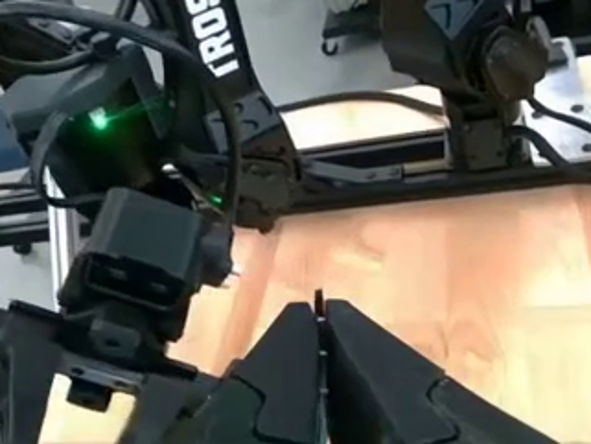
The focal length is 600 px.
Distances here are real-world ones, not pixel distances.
Straight-line distance, the point at [251, 203] to the point at [488, 238]: 183 mm.
The point at [96, 395] sits 259 mm from the camera.
The point at [496, 48] and the point at [582, 212] are 133 mm apart.
A straight line from the point at [437, 247] to the point at [96, 395] would be 280 mm long.
